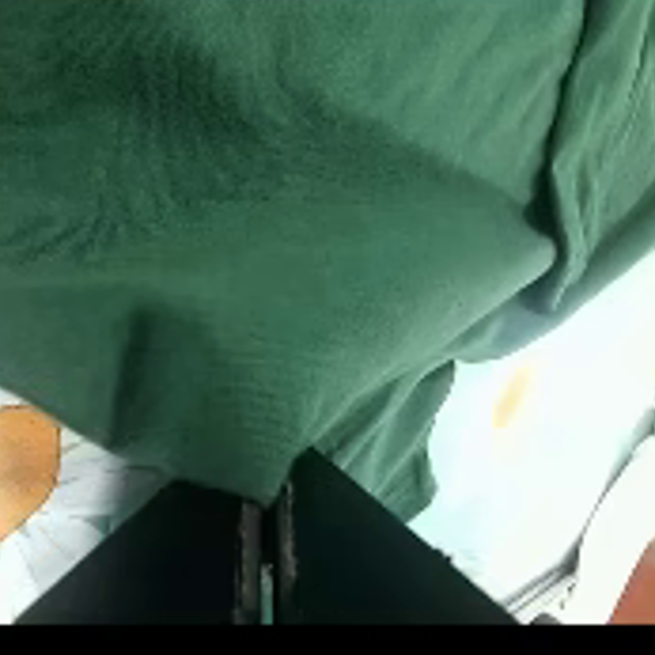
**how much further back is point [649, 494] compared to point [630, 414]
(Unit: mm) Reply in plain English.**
Seen from the camera, point [649, 494] lies further off than point [630, 414] by about 149 mm.

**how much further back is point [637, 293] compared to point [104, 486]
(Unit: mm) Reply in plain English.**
Seen from the camera, point [637, 293] lies further off than point [104, 486] by about 343 mm.

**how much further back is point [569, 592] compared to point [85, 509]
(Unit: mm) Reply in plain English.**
Seen from the camera, point [569, 592] lies further off than point [85, 509] by about 573 mm.

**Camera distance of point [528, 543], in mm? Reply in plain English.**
The distance from the camera to point [528, 543] is 637 mm.

